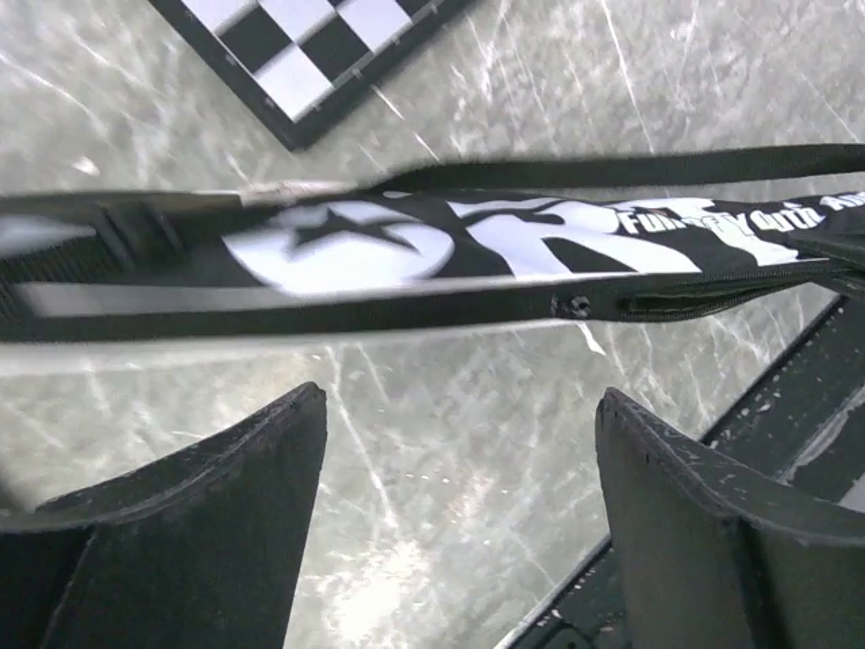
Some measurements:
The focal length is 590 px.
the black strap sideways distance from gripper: Right: 21 cm
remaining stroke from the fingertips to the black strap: 29 cm
